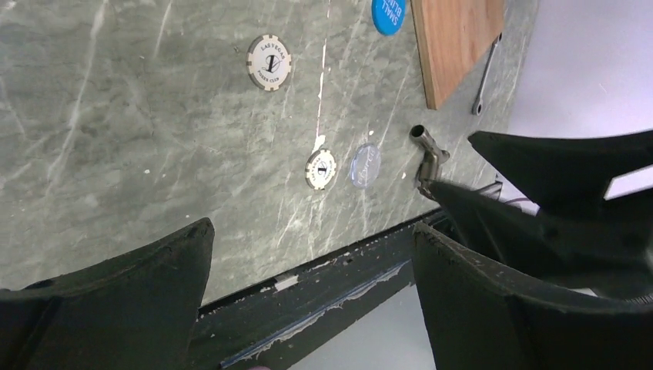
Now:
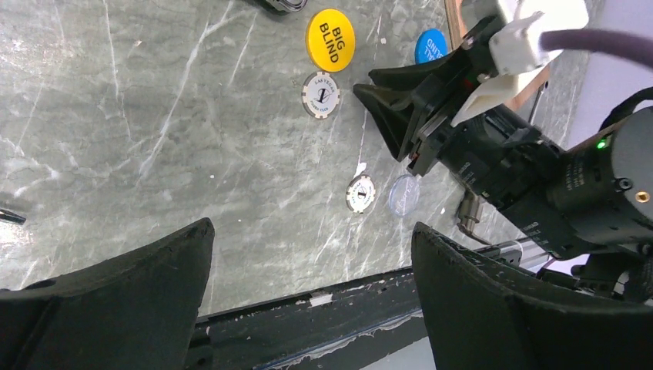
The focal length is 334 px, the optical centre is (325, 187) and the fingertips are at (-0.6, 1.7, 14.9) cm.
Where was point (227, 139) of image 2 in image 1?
[161, 124]
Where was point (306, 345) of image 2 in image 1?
[274, 329]
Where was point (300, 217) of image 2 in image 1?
[257, 203]
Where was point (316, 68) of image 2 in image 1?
[262, 31]
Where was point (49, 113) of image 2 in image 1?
out of view
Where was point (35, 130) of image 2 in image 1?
out of view
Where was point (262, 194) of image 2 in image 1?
[211, 184]
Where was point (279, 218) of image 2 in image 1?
[234, 207]
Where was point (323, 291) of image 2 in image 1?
[288, 274]
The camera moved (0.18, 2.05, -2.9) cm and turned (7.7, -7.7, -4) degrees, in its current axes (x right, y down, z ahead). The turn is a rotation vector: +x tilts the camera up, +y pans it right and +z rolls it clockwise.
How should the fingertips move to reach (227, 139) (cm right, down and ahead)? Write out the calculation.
Match in image 1: (161, 124)
Lens distortion: small
Corrected for the turn = (161, 124) rotated by (-7.7, 7.7, 4) degrees = (219, 163)
Parallax in y = 163 − 139 = 24 px
Pixels from centre = 163 − 187 = -24 px
Depth = (focal length × move down − pixels from centre × move ahead) ÷ parallax = (334 × 2.05 − (-24) × (-2.9)) ÷ 24 = (684.7 − 69.6) ÷ 24 = 615.1 ÷ 24 = 25.6 cm
Right of the camera = (x − centre x) × depth ÷ focal length = (227 − 325) × 25.6 ÷ 334 = -7.5 cm
Down from the camera = (y − centre y) × depth ÷ focal length = (139 − 187) × 25.6 ÷ 334 = -3.7 cm
Offset = (right, down, depth) − fingertips = (-7.5, -3.7, 25.6) − (-0.6, 1.7, 14.9) = (-6.9, -5.4, 10.7) cm
Would the fingertips close on that exact spot? no
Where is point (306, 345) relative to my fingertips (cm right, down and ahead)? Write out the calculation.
Match in image 1: (274, 329)
Lens distortion: small
Corrected for the turn = (274, 329) rotated by (-7.7, 7.7, 4) degrees = (305, 380)
Parallax in y = 380 − 345 = 35 px
Pixels from centre = 380 − 187 = 193 px
Depth = (focal length × move down − pixels from centre × move ahead) ÷ parallax = (334 × 2.05 − 193 × (-2.9)) ÷ 35 = (684.7 − (-559.7)) ÷ 35 = 1244.4 ÷ 35 = 35.6 cm
Right of the camera ≈ -2.1 cm
Down from the camera ≈ 17.0 cm
Offset = (right, down, depth) − fingertips = (-2.1, 17.0, 35.6) − (-0.6, 1.7, 14.9) = (-1.5, 15.3, 20.7) cm
Would the fingertips close on that exact spot? no
